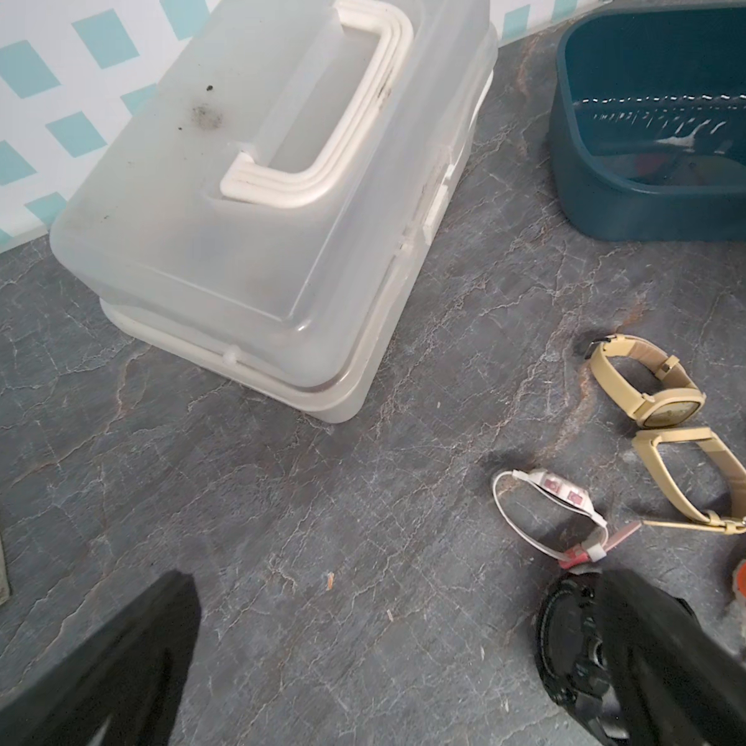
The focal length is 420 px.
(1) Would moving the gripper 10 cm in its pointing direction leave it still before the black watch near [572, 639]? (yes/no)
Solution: No.
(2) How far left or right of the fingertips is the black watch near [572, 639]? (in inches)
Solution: Right: 3.4 in.
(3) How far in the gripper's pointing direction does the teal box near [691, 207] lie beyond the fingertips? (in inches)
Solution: About 8.4 in.
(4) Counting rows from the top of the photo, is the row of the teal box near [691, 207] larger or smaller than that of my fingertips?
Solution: Smaller.
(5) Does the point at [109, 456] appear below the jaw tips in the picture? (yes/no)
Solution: No.
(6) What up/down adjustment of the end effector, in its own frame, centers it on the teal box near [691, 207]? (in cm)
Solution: Up: 5.0 cm.
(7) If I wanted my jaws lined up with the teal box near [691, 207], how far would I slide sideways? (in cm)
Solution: Right: 19.1 cm.
